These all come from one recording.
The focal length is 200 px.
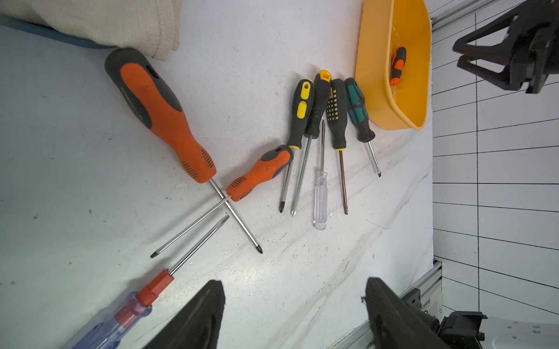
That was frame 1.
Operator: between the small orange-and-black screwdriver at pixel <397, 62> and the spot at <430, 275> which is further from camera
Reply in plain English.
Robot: Comparing the spot at <430, 275> and the small orange-and-black screwdriver at pixel <397, 62>, the more distant object is the spot at <430, 275>.
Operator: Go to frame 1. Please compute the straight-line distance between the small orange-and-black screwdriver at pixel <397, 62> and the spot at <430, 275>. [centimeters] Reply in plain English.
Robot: The real-world distance between the small orange-and-black screwdriver at pixel <397, 62> and the spot at <430, 275> is approximately 54.9 centimetres.
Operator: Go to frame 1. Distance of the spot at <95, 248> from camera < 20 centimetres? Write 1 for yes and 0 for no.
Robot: 1
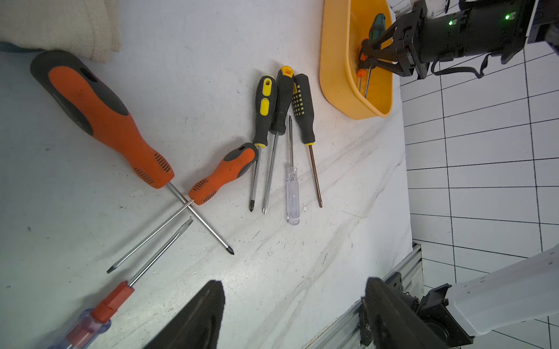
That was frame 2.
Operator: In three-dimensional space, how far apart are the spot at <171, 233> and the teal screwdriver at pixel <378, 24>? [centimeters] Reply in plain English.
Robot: In the real scene, the spot at <171, 233> and the teal screwdriver at pixel <378, 24> are separated by 41.3 centimetres, point to point.
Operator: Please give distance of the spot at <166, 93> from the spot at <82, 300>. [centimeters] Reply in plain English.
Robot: The 3D distance between the spot at <166, 93> and the spot at <82, 300> comes to 16.5 centimetres.
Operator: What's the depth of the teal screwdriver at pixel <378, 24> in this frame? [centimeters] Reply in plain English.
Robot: Measured from the camera, the teal screwdriver at pixel <378, 24> is 32.8 centimetres away.
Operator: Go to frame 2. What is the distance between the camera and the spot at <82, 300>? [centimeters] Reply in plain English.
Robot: Measured from the camera, the spot at <82, 300> is 14.1 centimetres away.
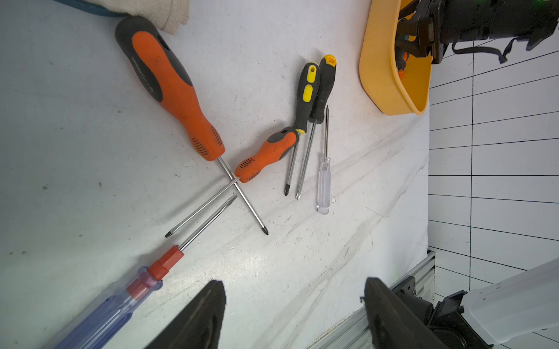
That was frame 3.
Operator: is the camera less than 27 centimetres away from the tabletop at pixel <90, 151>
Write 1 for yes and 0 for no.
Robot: 1
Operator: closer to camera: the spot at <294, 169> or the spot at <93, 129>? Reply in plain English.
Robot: Of the spot at <93, 129> and the spot at <294, 169>, the one nearer the lens is the spot at <93, 129>.
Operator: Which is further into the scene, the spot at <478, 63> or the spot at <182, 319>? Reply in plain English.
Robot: Of the spot at <478, 63> and the spot at <182, 319>, the one sitting further away is the spot at <478, 63>.
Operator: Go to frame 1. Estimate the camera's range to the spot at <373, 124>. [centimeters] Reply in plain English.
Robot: The camera sees the spot at <373, 124> at a depth of 38.3 centimetres.
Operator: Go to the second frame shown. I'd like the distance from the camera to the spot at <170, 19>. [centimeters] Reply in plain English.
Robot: Measured from the camera, the spot at <170, 19> is 18.7 centimetres away.
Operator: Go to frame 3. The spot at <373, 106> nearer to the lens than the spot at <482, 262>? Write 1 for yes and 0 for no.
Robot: 1
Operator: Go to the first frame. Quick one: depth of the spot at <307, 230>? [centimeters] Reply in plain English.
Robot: Judging by eye, the spot at <307, 230> is 26.8 centimetres from the camera.
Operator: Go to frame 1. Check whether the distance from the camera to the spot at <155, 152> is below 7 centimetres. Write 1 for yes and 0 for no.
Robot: 0
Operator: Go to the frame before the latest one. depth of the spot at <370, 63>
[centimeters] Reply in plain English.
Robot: The range from the camera to the spot at <370, 63> is 36.2 centimetres.
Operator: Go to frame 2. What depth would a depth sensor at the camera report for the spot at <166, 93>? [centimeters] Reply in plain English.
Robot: The distance from the camera to the spot at <166, 93> is 18.2 centimetres.
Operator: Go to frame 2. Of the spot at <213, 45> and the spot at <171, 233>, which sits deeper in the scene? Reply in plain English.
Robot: Comparing the spot at <213, 45> with the spot at <171, 233>, the object at greater depth is the spot at <213, 45>.
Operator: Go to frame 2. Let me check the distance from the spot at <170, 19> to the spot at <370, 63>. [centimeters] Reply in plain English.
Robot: The Euclidean distance from the spot at <170, 19> to the spot at <370, 63> measures 32.2 centimetres.
